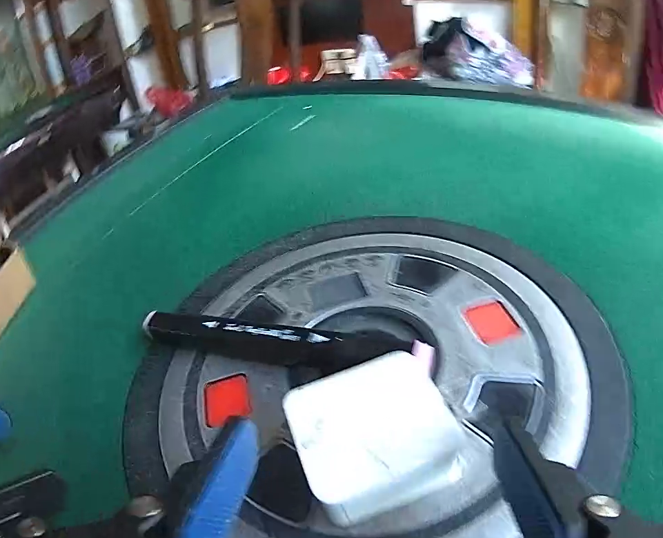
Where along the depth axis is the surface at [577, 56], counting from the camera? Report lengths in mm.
about 1552 millimetres

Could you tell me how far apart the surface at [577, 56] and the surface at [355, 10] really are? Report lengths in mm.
about 1129 millimetres

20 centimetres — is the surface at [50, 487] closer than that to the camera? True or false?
true

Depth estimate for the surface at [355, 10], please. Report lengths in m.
about 1.942 metres

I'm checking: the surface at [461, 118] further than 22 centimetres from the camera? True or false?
true

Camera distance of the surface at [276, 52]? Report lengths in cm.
about 230.6 centimetres

